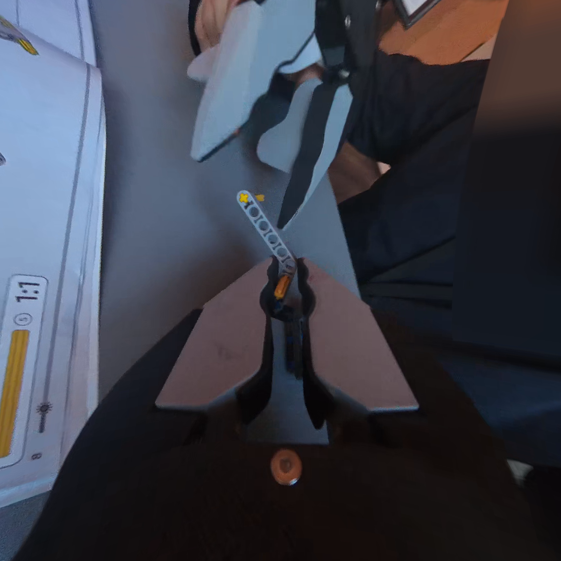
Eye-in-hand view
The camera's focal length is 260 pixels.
> Work out how far the point at column 177, row 414 is from the orange pin near column 282, row 286. (in inches)
2.9
> How far back from the lens is the orange pin near column 282, row 286 (inches)?
4.9
> Is the yellow axle near column 244, row 198 nearer than 3 inches to the camera or not? Answer yes or no.
no
> What depth does the camera see the point at column 177, row 414 at (inches)?
2.5
